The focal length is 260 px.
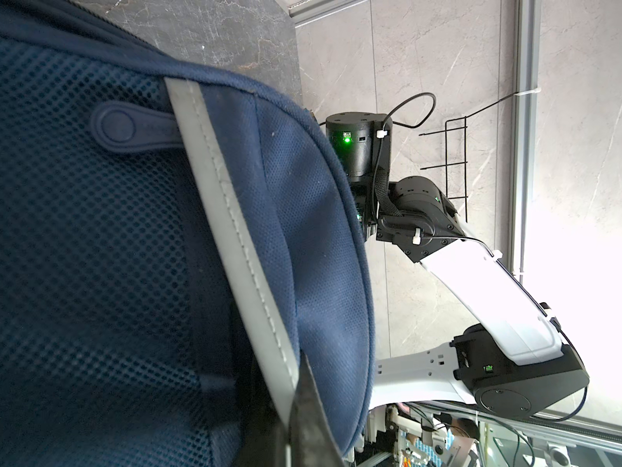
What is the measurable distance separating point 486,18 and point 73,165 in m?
0.787

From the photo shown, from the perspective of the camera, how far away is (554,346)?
0.311 m

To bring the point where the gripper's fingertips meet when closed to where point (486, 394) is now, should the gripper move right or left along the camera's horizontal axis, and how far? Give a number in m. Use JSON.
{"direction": "right", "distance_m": 0.221}

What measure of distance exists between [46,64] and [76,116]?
0.039 ft

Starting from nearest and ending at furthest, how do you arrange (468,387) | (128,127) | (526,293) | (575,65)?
(128,127) → (526,293) → (468,387) → (575,65)

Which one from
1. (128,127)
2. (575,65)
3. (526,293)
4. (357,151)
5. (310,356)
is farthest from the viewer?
(575,65)

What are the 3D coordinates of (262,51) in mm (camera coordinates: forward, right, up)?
(481, -93, 327)

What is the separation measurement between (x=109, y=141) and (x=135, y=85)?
0.62 inches

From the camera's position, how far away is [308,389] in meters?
0.067

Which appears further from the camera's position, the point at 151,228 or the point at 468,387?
the point at 468,387

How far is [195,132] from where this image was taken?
0.065 meters

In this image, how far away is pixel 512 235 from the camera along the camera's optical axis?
64.7 centimetres

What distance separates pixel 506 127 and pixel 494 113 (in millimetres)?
40

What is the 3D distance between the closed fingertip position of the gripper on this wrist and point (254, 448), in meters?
0.035

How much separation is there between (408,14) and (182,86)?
748 millimetres

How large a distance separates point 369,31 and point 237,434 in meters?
0.791

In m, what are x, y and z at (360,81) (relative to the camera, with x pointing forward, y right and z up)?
(0.682, 0.127, 0.373)

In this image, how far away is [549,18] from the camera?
21.29 inches

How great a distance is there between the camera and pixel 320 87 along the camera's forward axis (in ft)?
2.351

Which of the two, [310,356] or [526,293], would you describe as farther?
[526,293]

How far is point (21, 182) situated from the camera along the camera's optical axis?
2.14 inches

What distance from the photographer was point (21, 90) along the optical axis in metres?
0.053

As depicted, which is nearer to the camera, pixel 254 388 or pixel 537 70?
pixel 254 388

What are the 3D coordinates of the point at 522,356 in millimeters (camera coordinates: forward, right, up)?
(328, 241, -131)

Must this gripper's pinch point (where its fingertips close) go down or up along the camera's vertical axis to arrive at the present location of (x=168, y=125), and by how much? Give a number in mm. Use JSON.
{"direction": "up", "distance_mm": 74}

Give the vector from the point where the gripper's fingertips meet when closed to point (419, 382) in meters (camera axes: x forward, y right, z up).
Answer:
(0.306, 0.164, -0.154)

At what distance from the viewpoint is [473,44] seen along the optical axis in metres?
0.590
